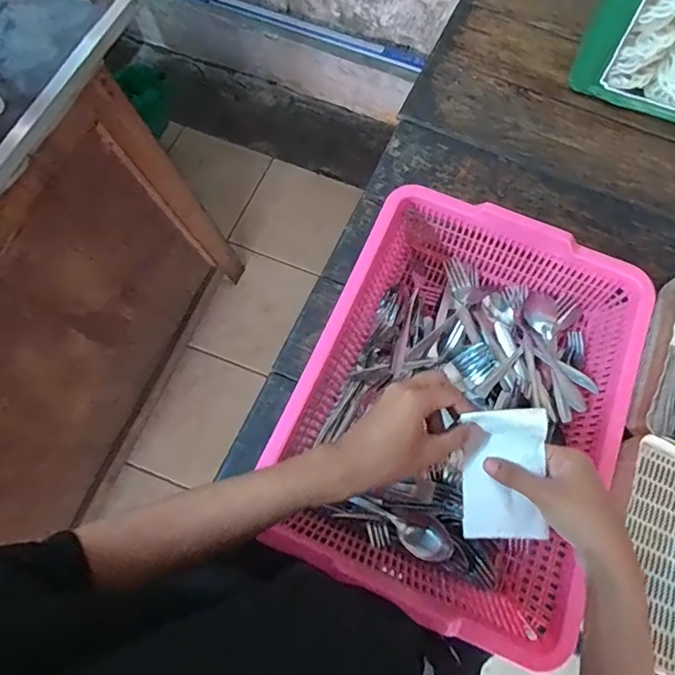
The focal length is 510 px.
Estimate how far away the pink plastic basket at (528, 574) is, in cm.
56.0
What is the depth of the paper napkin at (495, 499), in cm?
42.9
